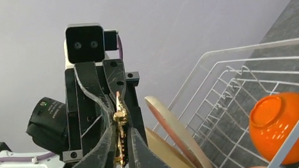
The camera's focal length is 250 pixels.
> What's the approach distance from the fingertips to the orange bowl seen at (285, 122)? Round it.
11 cm.
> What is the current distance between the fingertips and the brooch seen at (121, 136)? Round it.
1 cm.
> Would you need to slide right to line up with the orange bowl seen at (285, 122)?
Yes.
